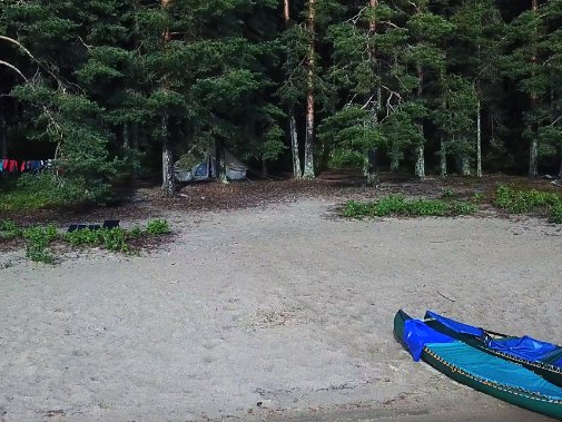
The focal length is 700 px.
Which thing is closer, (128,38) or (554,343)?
(554,343)

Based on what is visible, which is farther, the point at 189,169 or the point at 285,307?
the point at 189,169

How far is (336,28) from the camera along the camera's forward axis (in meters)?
27.5

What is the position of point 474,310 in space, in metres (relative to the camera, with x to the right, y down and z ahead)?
(3.53, 1.82, 13.24)

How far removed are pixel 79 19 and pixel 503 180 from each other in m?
18.3

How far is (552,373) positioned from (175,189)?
17.8 meters

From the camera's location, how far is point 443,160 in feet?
108

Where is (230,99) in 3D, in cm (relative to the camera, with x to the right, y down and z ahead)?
(-186, -407, 2563)

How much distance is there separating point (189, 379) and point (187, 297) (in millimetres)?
3024

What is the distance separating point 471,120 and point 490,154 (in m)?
11.0

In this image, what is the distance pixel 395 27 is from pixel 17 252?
1756 cm

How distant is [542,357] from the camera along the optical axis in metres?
10.8

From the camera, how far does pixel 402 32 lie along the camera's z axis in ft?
88.2

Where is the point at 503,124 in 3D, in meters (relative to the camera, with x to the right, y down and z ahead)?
(12.06, -4.75, 39.50)

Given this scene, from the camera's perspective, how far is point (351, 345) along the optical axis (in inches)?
450

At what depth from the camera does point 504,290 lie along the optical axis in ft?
46.6

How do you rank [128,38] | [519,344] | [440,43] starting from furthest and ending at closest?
[440,43], [128,38], [519,344]

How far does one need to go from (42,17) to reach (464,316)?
50.8 feet

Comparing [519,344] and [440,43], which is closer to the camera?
[519,344]

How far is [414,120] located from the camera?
30790mm

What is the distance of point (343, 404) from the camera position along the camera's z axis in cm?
974

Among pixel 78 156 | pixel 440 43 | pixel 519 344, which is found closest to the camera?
pixel 519 344

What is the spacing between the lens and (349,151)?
1019 inches
